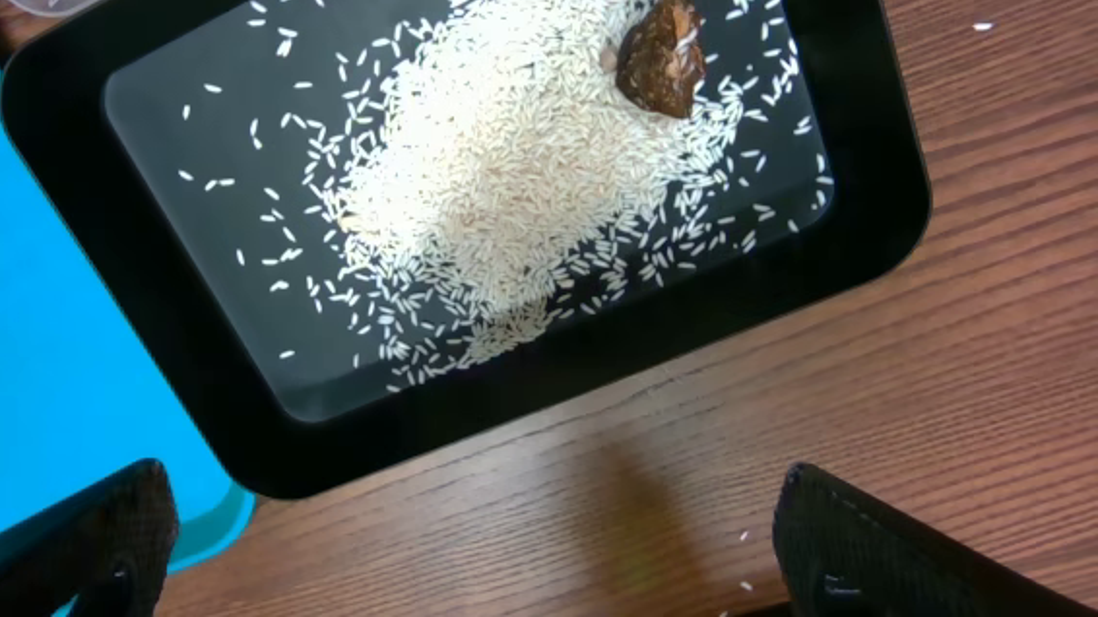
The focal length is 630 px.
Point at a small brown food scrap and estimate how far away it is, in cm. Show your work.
Location: (660, 72)
Opposite edges: (625, 39), (703, 64)
Size in the image = √((703 − 625)² + (64 − 39)²) = 82 px
True size ≈ 2.8 cm
Depth = focal length × true size ÷ size in the image = 630 × 2.8 ÷ 82 = 21.5 cm
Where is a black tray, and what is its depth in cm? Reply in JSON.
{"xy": [286, 454], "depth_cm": 26.5}
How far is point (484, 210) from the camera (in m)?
0.247
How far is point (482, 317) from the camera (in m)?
0.261
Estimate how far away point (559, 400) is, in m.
0.231
